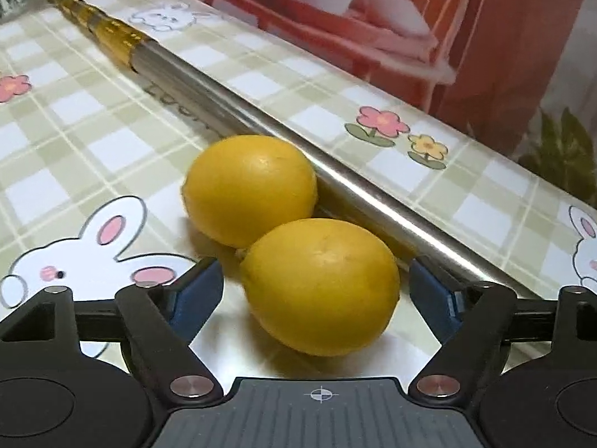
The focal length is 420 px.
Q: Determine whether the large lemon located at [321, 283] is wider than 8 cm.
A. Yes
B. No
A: B
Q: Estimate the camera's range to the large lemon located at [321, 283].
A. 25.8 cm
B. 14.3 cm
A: B
